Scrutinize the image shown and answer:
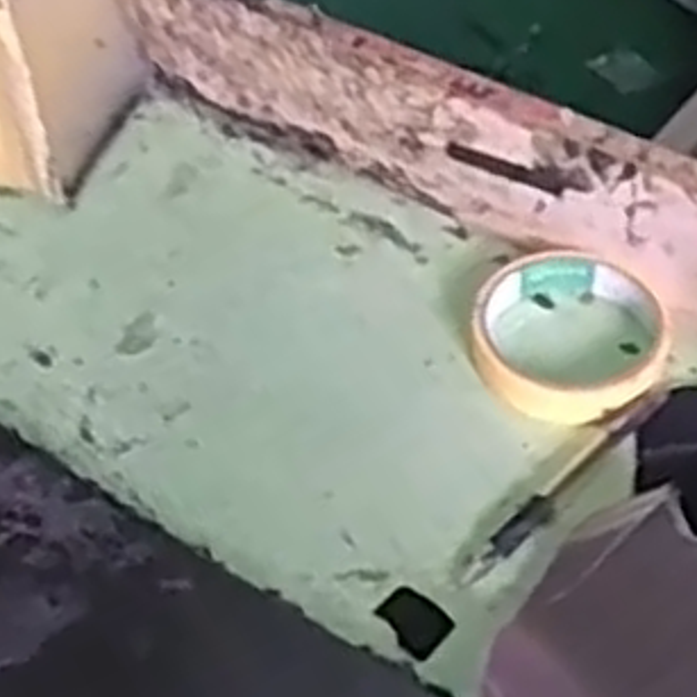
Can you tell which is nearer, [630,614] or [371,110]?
[630,614]

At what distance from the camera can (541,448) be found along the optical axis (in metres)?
0.622

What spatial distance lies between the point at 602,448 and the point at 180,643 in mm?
198

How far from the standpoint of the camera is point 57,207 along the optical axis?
746mm

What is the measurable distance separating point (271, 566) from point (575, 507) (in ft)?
0.418

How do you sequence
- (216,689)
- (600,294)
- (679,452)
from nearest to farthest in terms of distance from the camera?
1. (216,689)
2. (679,452)
3. (600,294)

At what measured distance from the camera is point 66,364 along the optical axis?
0.673 meters

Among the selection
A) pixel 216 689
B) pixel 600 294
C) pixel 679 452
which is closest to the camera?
pixel 216 689

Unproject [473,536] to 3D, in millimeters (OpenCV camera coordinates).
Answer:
(51, 76, 591)

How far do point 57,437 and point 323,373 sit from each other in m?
0.121

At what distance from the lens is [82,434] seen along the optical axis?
2.113 feet

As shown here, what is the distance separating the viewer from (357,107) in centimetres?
72.5

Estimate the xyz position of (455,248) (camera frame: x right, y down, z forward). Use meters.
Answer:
(0.053, -0.050, 0.708)

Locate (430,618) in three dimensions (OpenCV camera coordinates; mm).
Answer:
(32, 105, 569)

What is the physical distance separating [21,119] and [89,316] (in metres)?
0.104

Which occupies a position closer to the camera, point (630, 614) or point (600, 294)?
point (630, 614)

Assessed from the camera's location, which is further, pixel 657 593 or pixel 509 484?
pixel 509 484

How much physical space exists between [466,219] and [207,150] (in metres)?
0.151

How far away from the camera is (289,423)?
0.639 meters

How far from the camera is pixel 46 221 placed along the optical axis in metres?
0.739

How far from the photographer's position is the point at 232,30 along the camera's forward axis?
74.7 centimetres

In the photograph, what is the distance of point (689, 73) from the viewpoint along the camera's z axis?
82.58 inches

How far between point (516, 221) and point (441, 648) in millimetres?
227
